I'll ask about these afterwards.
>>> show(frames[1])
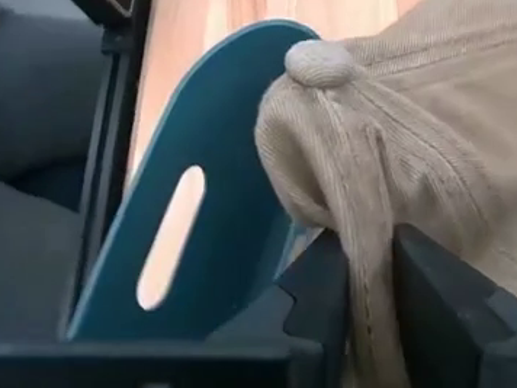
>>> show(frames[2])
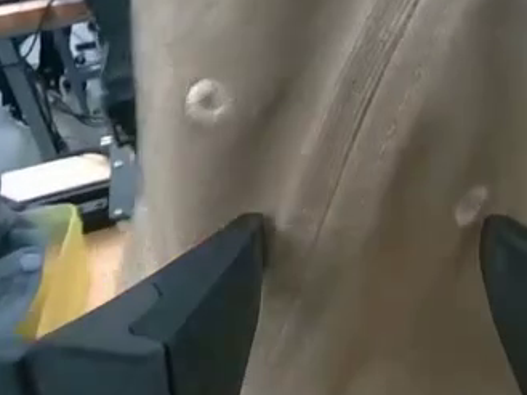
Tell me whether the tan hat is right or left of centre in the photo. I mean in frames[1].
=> right
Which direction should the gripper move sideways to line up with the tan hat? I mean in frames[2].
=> right
